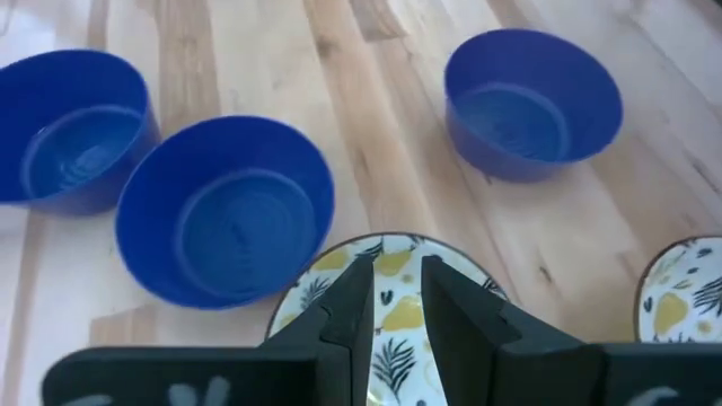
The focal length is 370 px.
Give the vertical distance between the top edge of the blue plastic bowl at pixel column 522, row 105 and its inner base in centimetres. 4.2 cm
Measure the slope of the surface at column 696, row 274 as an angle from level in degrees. 66 degrees
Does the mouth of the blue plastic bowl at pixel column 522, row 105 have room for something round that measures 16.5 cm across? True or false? false
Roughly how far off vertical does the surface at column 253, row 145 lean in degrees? 25 degrees
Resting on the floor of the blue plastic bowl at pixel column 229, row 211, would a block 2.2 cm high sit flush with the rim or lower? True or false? true
